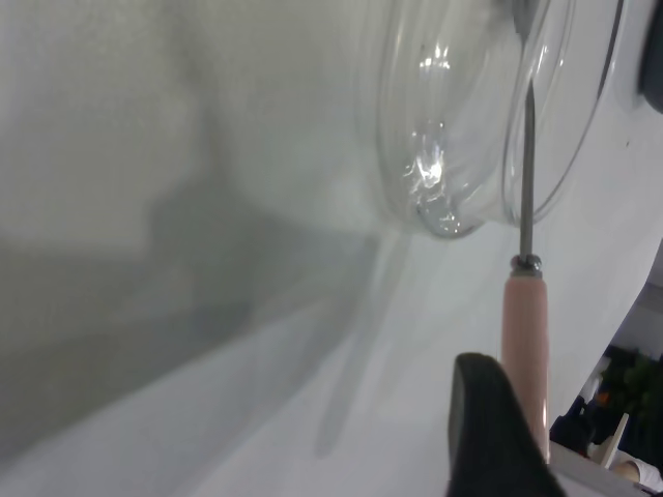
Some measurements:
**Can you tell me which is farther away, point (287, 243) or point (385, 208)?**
point (385, 208)

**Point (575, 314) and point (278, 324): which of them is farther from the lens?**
point (575, 314)

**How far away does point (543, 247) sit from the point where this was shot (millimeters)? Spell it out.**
three hundred fourteen millimetres

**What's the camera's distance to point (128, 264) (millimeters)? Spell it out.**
one hundred four millimetres

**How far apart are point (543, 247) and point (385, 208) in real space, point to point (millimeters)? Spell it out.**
one hundred seventy-three millimetres

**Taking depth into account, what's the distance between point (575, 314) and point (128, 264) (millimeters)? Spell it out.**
three hundred ninety-six millimetres

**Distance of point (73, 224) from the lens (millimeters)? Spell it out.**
ninety-three millimetres

